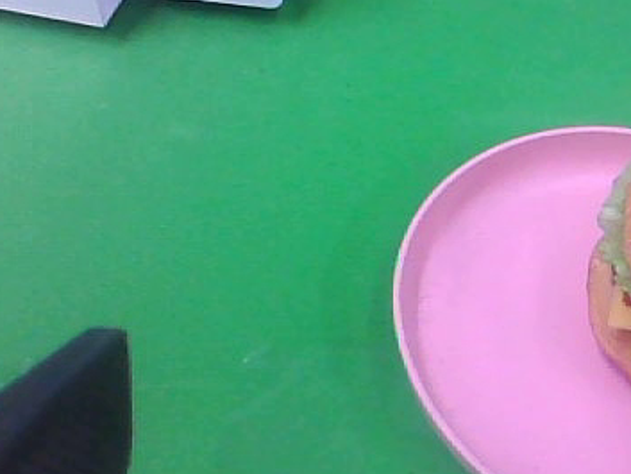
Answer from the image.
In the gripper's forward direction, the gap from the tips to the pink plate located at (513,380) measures 22.1 cm.
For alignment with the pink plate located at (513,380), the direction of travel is right.
